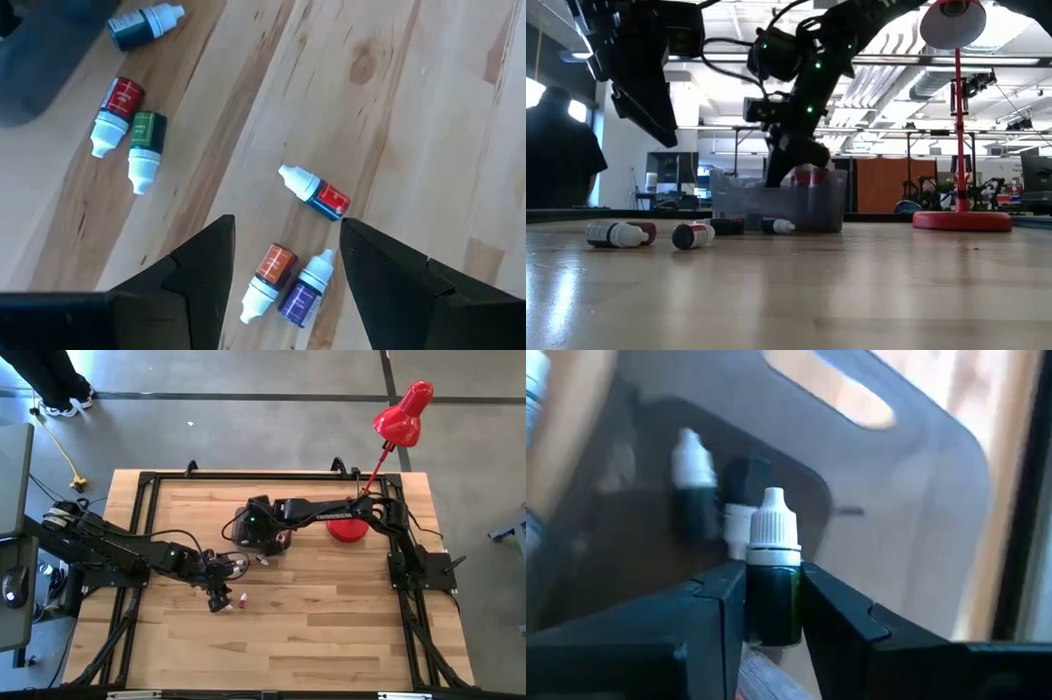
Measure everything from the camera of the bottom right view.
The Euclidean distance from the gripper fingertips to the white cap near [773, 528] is 1.9 centimetres.
